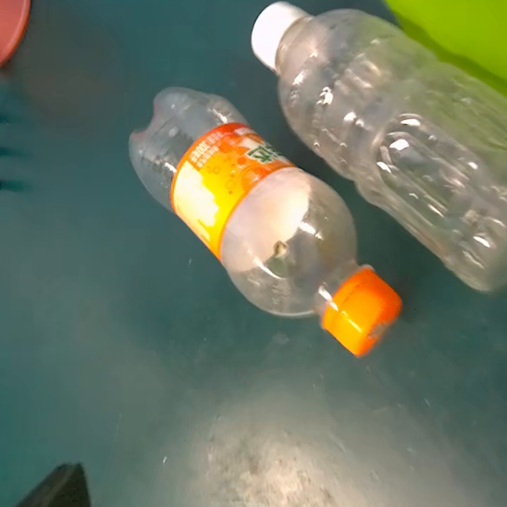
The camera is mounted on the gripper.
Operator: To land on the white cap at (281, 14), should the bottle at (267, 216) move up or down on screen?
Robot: up
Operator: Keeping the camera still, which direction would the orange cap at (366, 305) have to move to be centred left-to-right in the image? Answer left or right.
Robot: left
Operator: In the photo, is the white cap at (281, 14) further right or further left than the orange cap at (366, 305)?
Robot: left
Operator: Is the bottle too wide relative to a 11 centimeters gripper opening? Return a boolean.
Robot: False
